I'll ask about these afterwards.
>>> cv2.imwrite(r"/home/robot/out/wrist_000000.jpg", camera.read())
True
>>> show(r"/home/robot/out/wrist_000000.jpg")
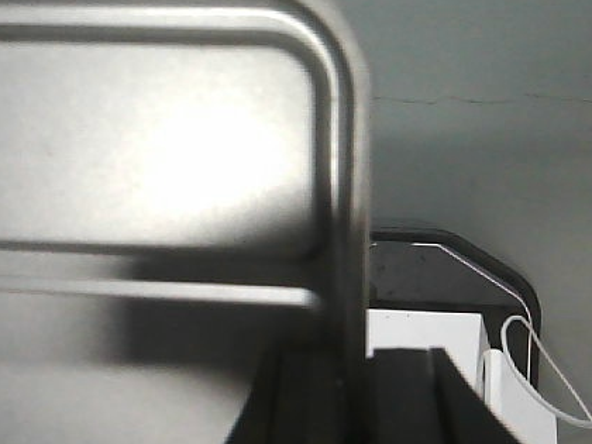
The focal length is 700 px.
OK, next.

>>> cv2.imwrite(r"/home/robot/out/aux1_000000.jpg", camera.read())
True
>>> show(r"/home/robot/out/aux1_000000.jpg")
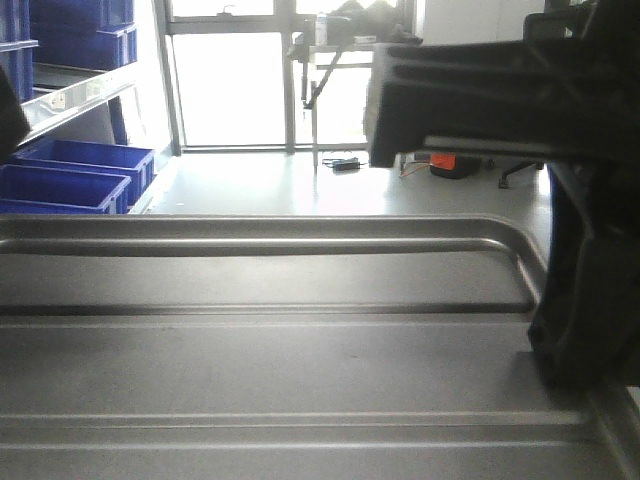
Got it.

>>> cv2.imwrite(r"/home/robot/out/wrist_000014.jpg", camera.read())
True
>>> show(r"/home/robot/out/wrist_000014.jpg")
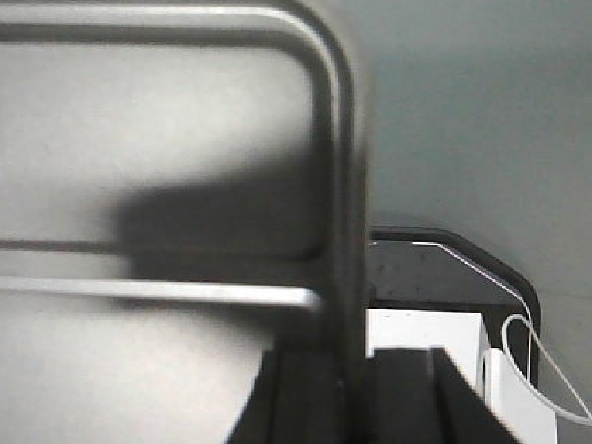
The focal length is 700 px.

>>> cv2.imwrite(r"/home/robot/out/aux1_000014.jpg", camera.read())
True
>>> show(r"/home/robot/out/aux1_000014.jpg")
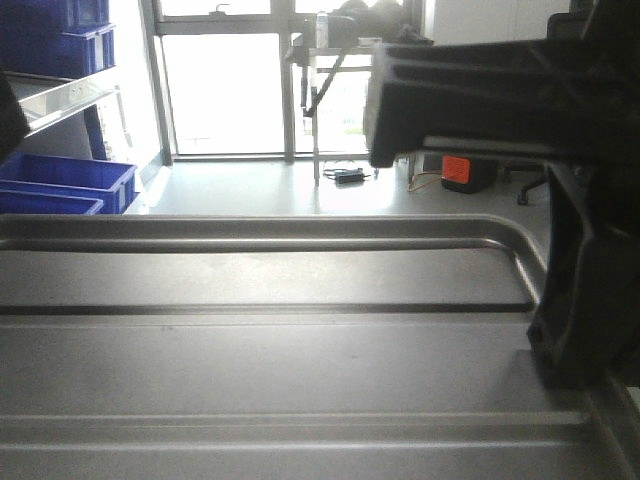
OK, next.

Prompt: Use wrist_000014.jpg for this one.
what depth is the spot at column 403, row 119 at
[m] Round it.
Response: 1.01 m

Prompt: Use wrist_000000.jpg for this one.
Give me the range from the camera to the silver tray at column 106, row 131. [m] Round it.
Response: 0.14 m

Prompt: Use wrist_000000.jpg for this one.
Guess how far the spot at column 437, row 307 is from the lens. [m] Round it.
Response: 1.08 m

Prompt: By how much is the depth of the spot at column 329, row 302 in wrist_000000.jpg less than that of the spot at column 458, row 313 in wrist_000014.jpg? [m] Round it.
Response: 0.96 m

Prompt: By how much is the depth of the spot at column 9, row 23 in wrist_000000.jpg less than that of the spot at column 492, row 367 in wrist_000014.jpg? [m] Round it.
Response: 0.88 m

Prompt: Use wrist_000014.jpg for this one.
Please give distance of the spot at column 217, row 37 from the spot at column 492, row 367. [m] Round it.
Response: 0.97 m

